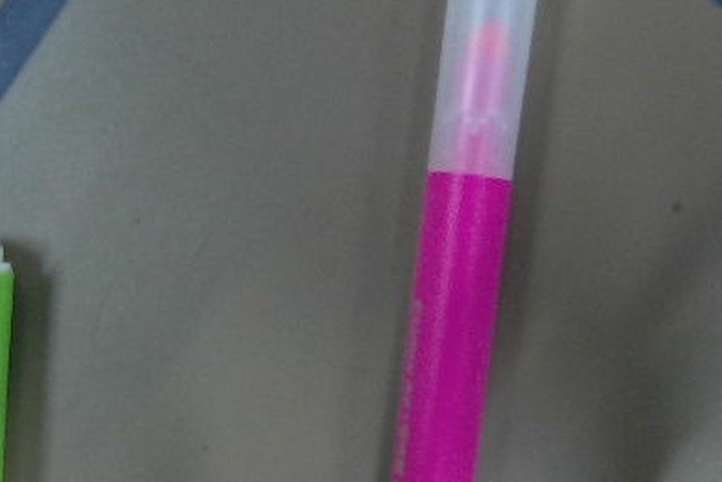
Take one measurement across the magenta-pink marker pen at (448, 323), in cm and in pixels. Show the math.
Physical span ≈ 1.5 cm
Opposite edges: (410, 319), (493, 329)
Span in the image = √((493 − 410)² + (329 − 319)²) = 84 px
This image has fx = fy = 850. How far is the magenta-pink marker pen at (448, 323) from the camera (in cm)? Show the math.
Depth = focal length × physical span ÷ span in the image = 850 × 1.5 ÷ 84 = 15.2 cm
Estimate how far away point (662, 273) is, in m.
0.157
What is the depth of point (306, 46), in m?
0.157
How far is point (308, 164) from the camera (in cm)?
16.0
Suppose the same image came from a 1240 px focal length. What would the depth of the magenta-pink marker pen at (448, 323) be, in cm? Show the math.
Depth = focal length × physical span ÷ span in the image = 1240 × 1.5 ÷ 84 = 22.1 cm
